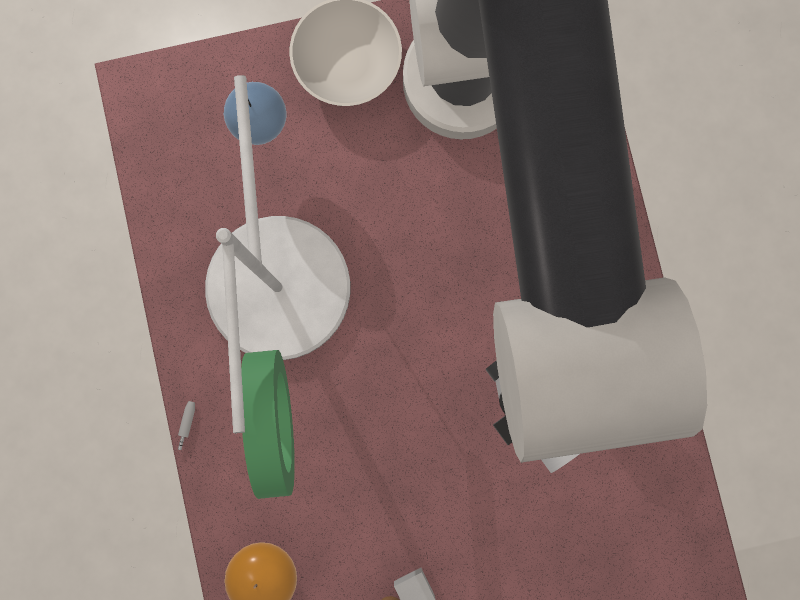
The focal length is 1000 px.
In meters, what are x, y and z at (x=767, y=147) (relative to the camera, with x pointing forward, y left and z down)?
(1.730, -0.637, -0.264)

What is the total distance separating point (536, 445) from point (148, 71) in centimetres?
67.9

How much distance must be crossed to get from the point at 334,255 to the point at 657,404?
1.714 feet

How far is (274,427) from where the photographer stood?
700mm

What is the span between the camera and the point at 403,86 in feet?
3.388

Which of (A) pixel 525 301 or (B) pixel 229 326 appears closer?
(A) pixel 525 301

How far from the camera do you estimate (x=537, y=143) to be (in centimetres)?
54.5

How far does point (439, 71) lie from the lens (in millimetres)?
864

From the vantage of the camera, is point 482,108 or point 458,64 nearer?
point 458,64

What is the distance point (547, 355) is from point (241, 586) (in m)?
0.512

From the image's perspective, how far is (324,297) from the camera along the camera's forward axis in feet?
3.307

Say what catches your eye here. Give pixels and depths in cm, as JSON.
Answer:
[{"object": "plug", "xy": [186, 422], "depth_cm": 99.9}]

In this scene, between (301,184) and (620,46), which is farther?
(620,46)

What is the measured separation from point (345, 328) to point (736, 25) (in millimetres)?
1104

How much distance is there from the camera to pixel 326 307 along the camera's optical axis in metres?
1.007

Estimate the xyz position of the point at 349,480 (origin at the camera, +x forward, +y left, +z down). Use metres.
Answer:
(1.003, 0.051, 0.181)

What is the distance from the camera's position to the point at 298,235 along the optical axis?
1015mm

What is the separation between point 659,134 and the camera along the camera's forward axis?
5.683ft
